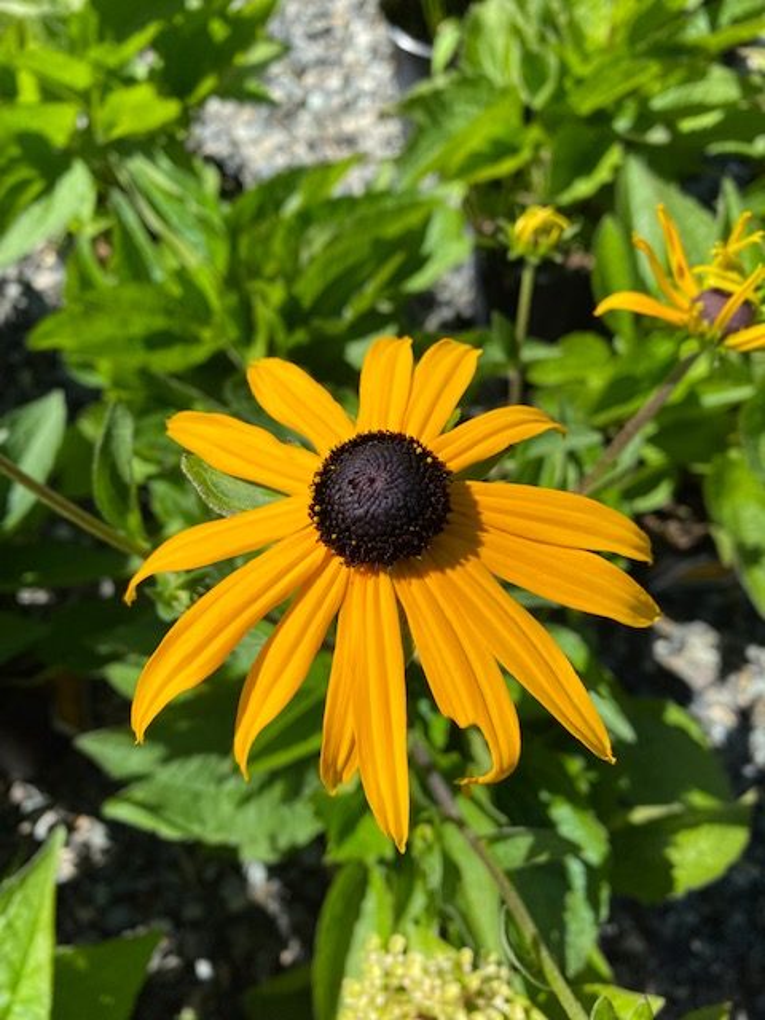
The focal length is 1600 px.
| lens-to-yellow flower at column 389, row 558 distance (mm) | 218 |
| the flower disc florets at column 380, row 499 width, estimated (mm) | 18 |
| the yellow petal at column 380, row 705 tip-to-tip length (mm) | 37 |
| width of the yellow petal at column 380, row 705 in scene (mm) | 7 |
